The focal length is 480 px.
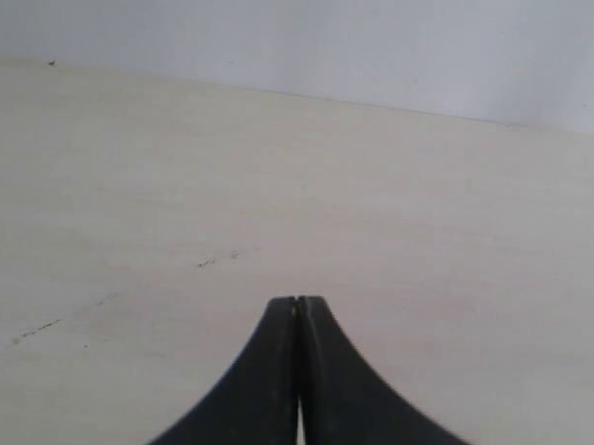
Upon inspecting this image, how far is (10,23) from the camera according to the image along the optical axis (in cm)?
58.3

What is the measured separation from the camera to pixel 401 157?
1.857 feet

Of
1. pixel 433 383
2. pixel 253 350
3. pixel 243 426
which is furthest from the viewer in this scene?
pixel 433 383

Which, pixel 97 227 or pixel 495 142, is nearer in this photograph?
pixel 97 227

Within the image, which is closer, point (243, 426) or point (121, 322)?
point (243, 426)

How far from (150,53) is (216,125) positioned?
0.154 meters

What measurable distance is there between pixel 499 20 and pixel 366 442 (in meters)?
0.654

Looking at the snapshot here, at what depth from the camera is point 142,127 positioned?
0.522m

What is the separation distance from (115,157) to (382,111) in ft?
1.193

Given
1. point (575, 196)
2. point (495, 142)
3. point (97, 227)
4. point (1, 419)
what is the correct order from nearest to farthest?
point (1, 419) → point (97, 227) → point (575, 196) → point (495, 142)

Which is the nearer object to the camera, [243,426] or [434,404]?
[243,426]

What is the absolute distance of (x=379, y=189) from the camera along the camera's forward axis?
1.652ft

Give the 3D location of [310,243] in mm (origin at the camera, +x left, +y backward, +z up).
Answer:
(-12, -415, -18)

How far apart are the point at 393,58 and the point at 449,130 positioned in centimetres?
12.2

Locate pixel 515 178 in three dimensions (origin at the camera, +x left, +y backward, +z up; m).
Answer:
(-0.256, -0.571, 0.052)

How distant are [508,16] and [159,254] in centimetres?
51.5

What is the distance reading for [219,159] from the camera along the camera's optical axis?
1.628ft

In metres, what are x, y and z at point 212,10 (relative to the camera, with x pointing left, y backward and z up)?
(0.103, -0.580, 0.259)

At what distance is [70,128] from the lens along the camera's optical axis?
0.496 m

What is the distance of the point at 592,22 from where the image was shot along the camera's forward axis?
60.7 centimetres

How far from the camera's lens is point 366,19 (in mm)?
593

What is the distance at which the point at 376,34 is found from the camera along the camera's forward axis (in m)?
0.606

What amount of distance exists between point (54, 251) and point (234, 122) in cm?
27.1
